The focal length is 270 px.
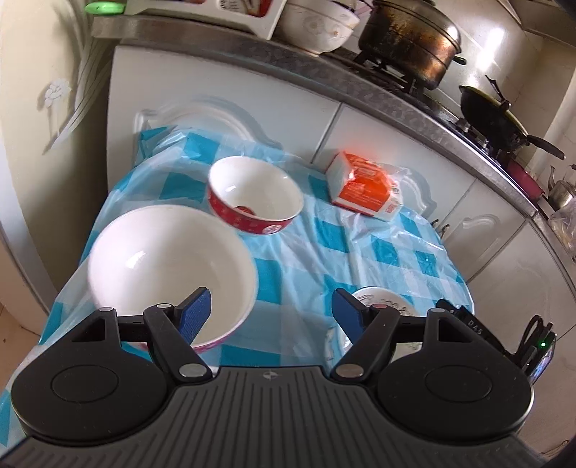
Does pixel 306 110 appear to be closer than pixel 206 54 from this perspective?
No

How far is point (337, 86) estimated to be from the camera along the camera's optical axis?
0.369 m

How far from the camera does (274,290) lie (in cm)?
28.4

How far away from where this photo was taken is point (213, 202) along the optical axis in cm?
27.4

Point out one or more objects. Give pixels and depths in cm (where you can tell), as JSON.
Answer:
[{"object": "flat white plate", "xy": [382, 302]}, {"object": "table", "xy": [360, 245], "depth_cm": 39.8}, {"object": "red bowl", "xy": [256, 196], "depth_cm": 34.4}, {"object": "large white bowl", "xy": [169, 266], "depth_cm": 22.2}]

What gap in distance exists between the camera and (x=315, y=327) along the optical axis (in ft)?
0.878

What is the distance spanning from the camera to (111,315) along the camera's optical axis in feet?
0.262

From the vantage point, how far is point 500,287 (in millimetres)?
707

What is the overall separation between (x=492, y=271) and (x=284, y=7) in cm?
105.1

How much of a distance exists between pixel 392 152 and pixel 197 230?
40.9 centimetres

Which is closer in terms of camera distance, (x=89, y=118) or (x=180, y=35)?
(x=180, y=35)

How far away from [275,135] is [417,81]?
414 millimetres

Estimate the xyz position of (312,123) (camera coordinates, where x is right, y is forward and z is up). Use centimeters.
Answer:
(6.2, 43.4, 18.3)

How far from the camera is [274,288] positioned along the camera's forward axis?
0.285 metres

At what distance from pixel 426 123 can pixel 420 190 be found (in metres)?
0.176

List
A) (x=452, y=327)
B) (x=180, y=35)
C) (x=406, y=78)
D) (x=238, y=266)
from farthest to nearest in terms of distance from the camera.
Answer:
(x=406, y=78)
(x=180, y=35)
(x=238, y=266)
(x=452, y=327)

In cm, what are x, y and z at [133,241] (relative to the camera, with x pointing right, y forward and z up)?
(-11.9, 20.1, -1.0)

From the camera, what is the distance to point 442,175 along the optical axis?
0.505 metres
